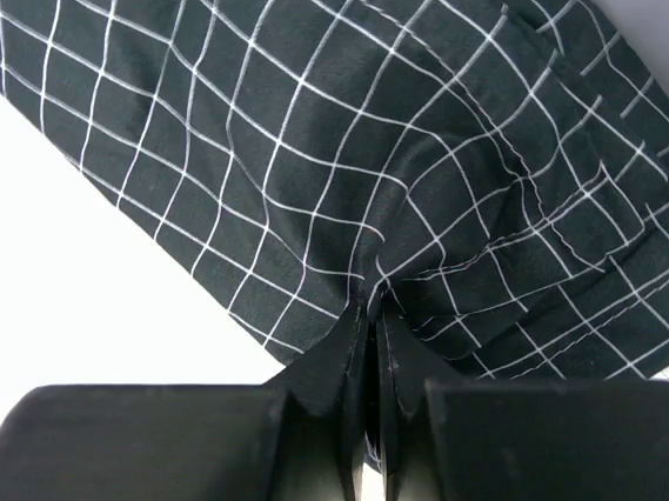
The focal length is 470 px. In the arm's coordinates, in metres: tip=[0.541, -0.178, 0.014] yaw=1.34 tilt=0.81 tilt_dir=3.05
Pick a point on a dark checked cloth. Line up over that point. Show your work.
Dark checked cloth: at (440, 140)
Spot straight below the gripper: (372, 308)
Gap right in the picture ≈ 0.022 m
Gap up in the picture ≈ 0.050 m
Picture right, in the arm's axes = (cos(yaw), sin(yaw)) = (cos(1.34), sin(1.34)) = (0.229, 0.973)
Picture up, in the arm's axes = (-sin(yaw), cos(yaw)) = (-0.973, 0.229)
Move = gap right × picture right + gap up × picture up = 0.022 × (0.229, 0.973) + 0.050 × (-0.973, 0.229) = (-0.044, 0.033) m
Goal = tip + move = (0.541, -0.178) + (-0.044, 0.033) = (0.497, -0.145) m
Length of the move = √((-0.044)² + 0.033²) = 0.055 m
Lined up already (within 0.02 m)? 0.055 ≥ 0.02, so no
